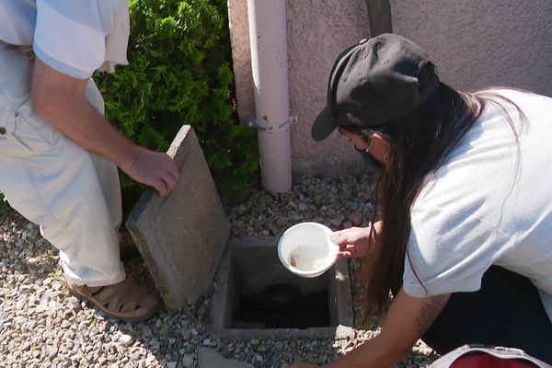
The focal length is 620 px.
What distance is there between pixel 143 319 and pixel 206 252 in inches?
15.8

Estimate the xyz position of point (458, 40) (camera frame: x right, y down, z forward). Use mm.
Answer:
(898, -708, 3066)

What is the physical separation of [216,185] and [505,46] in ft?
5.27

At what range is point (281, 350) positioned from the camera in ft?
8.46

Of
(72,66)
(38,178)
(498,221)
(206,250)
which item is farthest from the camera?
(206,250)

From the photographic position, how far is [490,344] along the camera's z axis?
6.81 feet

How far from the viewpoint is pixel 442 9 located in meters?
2.97

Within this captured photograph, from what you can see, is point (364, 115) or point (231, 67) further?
point (231, 67)

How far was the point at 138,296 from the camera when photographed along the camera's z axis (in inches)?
109

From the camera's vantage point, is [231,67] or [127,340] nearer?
[127,340]

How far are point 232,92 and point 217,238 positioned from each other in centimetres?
84

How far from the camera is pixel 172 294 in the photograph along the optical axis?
2.63 metres

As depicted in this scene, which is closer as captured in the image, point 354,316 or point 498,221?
point 498,221

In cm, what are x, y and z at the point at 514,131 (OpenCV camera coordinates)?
(68, -15, 177)

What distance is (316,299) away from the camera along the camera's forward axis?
10.5 ft

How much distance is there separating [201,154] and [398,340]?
131 cm

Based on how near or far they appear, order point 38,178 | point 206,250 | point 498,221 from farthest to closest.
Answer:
1. point 206,250
2. point 38,178
3. point 498,221

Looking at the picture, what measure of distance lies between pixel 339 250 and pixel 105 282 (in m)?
1.02

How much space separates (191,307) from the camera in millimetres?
2754

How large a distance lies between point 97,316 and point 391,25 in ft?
6.14

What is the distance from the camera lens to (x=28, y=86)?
6.97 feet

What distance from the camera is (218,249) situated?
2963mm

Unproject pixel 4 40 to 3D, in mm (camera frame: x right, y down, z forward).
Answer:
(-882, -467, 2023)
